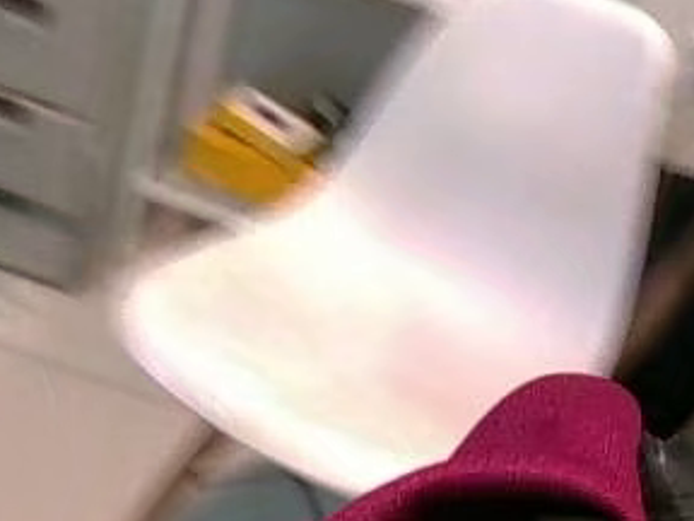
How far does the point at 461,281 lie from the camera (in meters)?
1.05

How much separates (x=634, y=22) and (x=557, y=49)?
85 millimetres

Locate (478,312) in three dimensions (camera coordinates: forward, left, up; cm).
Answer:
(102.4, -13.9, -5.4)

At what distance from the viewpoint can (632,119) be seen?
3.257ft

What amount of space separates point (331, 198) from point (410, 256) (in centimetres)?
11.9

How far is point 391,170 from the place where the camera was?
1.11m

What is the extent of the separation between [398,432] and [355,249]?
28.3 centimetres

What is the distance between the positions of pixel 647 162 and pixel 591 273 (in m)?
0.13

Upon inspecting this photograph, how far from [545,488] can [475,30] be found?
1042mm

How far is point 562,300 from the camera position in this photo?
1.00 metres

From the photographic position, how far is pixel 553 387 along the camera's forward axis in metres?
0.11

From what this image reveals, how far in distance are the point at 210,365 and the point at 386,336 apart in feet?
0.64

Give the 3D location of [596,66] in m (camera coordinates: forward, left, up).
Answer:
(1.013, -0.261, 0.203)

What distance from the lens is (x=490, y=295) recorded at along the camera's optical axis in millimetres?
1030

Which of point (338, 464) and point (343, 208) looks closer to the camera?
point (338, 464)

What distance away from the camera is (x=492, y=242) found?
104.5 centimetres

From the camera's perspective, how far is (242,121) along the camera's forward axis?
1578mm

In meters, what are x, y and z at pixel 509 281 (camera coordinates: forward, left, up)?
(1.027, -0.173, -0.021)

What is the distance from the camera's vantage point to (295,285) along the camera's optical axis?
1039 millimetres
